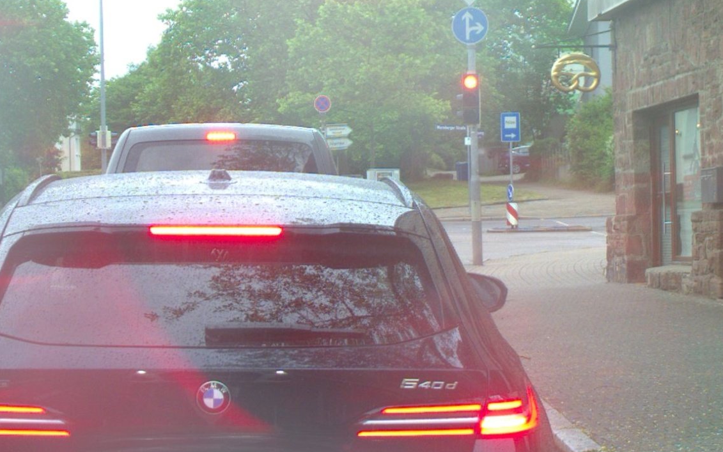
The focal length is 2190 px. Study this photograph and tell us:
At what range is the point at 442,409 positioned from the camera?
5.32 m

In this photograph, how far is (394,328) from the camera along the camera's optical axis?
209 inches

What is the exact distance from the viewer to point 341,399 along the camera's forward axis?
17.4ft

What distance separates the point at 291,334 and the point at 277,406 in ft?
0.58

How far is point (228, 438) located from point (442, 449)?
1.72 feet

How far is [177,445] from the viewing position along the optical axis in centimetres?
530

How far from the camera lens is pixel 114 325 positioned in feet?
17.5

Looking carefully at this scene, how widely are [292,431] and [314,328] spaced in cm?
25

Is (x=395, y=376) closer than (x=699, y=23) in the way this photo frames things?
Yes

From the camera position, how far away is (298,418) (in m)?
5.28

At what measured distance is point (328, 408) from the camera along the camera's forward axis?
211 inches

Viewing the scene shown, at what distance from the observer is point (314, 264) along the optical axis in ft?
17.4

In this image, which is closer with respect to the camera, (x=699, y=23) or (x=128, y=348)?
(x=128, y=348)

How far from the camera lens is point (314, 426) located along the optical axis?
5.30 metres

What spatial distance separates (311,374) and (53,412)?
64 centimetres

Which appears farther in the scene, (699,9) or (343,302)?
(699,9)

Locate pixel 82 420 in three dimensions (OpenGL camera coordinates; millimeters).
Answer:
(-680, -472, -5333)

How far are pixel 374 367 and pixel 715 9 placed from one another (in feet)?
59.1

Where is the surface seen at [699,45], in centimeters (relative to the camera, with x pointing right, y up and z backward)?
(359, 192, -2343)

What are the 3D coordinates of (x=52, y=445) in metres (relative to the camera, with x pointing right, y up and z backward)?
(-0.75, -0.53, -5.34)

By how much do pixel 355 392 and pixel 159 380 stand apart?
47 cm
